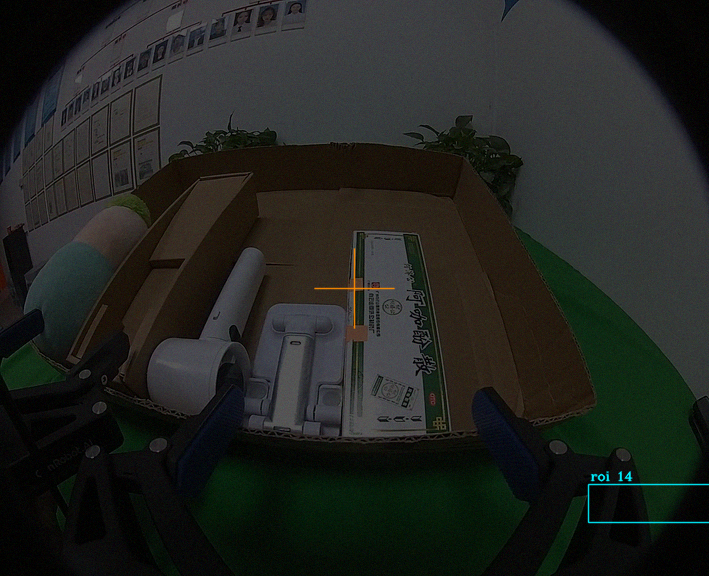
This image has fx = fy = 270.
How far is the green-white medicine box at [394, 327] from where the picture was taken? 15.9 cm
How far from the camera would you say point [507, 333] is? 20.1 cm
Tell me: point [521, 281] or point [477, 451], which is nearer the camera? Point [477, 451]
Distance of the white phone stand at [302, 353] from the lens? 15.9 cm
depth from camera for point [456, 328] 20.7 cm
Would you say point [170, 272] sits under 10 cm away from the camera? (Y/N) N
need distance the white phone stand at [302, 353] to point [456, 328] 12.2 cm
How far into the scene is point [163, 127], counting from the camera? 89.6 cm
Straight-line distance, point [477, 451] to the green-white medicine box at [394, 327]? 9.9 cm
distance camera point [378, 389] 13.4 cm
